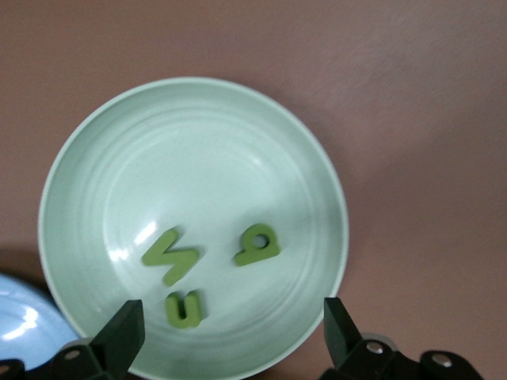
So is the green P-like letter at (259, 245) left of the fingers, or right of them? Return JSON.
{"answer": "right"}

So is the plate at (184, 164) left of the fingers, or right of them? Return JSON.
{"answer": "left"}

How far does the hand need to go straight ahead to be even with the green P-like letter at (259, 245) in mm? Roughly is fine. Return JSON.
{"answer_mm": 52}

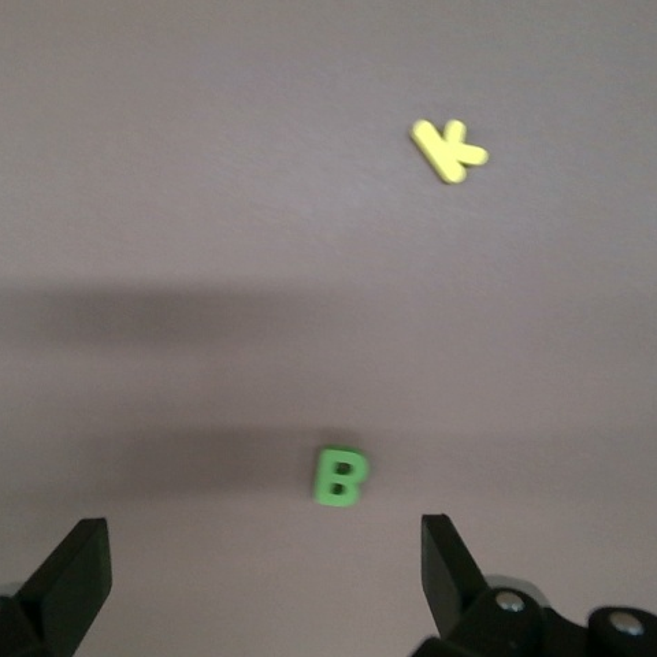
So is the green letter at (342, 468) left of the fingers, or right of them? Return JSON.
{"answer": "right"}

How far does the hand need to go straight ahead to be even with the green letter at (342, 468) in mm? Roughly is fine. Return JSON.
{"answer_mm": 114}

